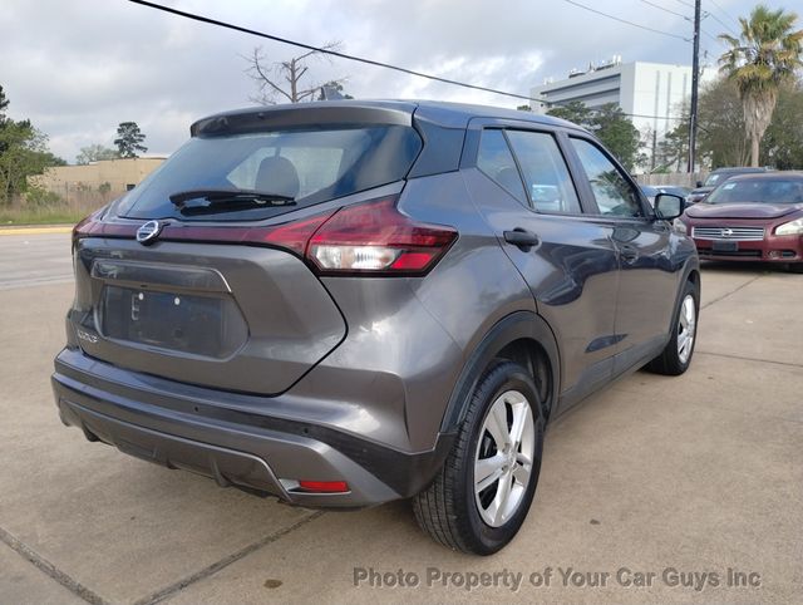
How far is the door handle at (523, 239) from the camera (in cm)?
215.0
